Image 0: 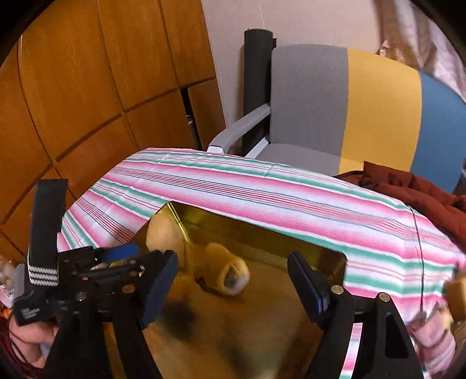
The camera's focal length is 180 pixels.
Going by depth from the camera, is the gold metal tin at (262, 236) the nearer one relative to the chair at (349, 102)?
yep

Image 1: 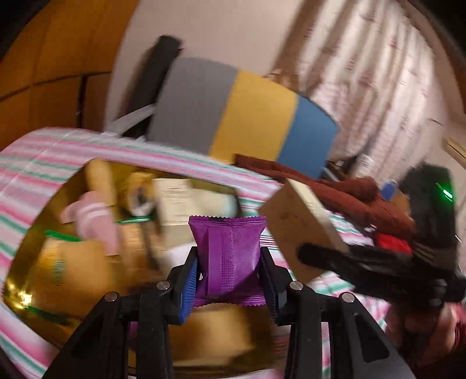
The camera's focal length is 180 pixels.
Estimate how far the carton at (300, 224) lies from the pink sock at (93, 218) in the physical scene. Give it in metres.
Straight line: 0.226 m.

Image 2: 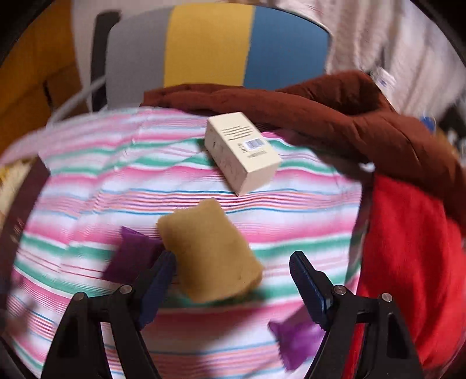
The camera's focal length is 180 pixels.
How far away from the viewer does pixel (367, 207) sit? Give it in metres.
Its depth is about 0.221 m.

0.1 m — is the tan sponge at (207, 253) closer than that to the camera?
nope

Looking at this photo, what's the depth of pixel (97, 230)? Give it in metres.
Looks like 0.161 m.

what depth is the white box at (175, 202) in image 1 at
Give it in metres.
It's about 0.233 m away.

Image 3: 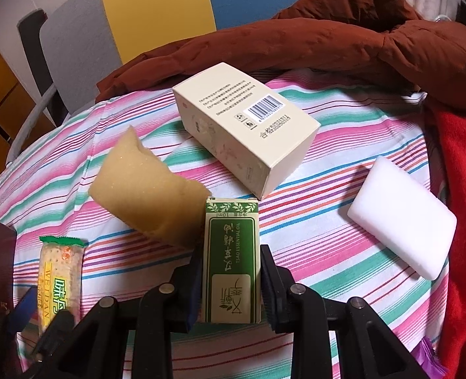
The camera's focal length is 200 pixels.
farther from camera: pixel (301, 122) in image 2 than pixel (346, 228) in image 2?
yep

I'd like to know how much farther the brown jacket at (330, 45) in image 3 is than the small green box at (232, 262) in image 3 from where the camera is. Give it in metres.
Close to 0.041 m.

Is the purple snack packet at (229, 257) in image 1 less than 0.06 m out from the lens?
nope

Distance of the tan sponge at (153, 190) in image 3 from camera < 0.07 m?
nope

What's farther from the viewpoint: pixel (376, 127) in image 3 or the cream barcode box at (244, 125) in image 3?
Pixel (376, 127) in image 3 sits farther back.

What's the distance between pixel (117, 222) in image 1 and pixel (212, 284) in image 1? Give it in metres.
Straight line: 0.176 m.

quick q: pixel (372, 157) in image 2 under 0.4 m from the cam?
yep

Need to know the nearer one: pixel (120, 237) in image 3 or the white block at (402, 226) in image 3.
It looks like the white block at (402, 226) in image 3 is nearer.

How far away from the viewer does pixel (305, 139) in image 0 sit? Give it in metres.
The depth is 0.773 m.

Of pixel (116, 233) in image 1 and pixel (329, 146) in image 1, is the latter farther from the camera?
yep

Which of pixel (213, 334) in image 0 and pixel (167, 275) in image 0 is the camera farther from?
Pixel (213, 334) in image 0 is the farther one.

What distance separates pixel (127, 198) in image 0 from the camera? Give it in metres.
Somewhere near 0.403 m.

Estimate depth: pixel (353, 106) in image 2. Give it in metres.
0.275 m.

